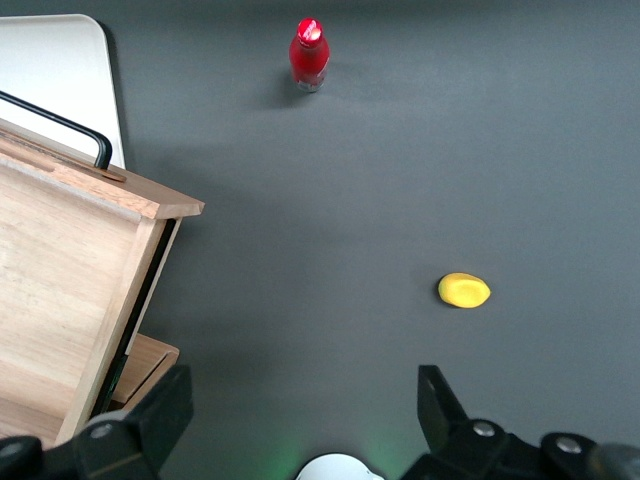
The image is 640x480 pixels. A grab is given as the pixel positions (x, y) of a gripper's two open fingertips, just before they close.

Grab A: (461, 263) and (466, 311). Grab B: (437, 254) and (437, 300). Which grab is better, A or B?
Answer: A

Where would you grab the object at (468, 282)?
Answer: [[460, 308], [462, 268]]

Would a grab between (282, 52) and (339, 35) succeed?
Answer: Yes

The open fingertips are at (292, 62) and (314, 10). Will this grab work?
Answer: Yes

